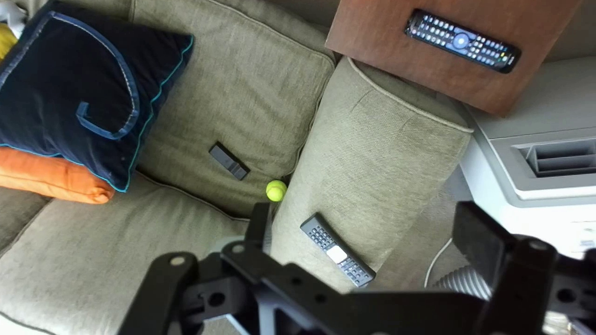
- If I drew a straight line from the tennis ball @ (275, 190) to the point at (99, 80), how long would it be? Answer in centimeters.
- 49.8 centimeters
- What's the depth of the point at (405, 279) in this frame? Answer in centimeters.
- 154.8 centimeters
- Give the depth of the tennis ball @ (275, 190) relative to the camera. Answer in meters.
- 0.966 meters
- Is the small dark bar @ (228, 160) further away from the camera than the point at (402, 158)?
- yes
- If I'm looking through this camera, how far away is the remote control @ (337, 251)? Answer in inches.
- 28.1 inches
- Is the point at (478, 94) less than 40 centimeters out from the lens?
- no
